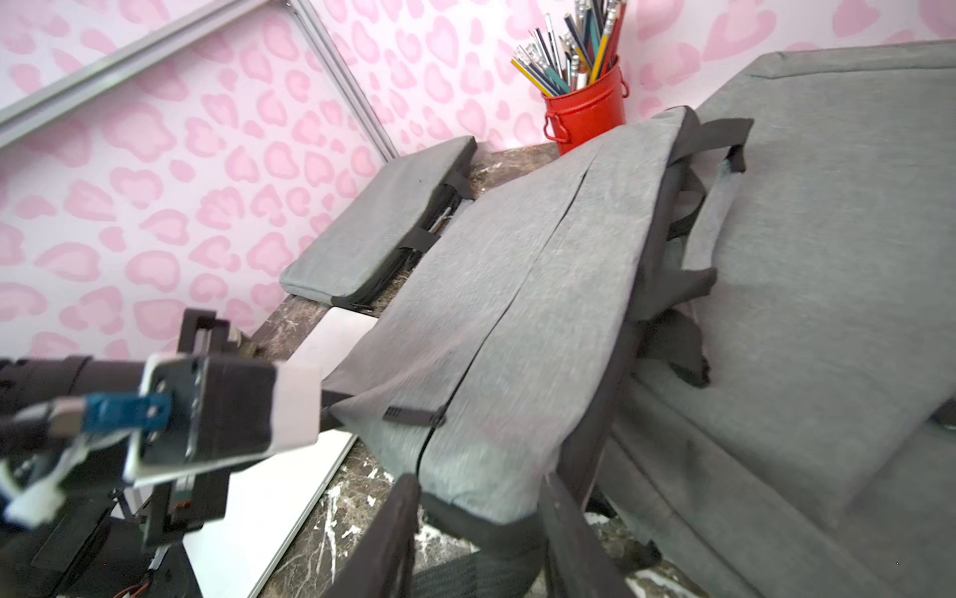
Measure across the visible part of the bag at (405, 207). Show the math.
True span ~ 40.1 cm
Opposite edges: (317, 300), (472, 137)
Span in the image = sqrt((472 - 317)**2 + (300 - 137)**2) = 225 px
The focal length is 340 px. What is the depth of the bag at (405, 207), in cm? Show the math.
Distance = focal length * true span / span in the image = 340 * 40.1 / 225 = 60.6 cm
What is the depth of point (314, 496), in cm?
33.1
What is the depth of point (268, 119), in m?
0.685
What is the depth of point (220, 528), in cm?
35.6
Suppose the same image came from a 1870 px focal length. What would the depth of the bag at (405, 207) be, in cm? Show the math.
Distance = focal length * true span / span in the image = 1870 * 40.1 / 225 = 333.3 cm
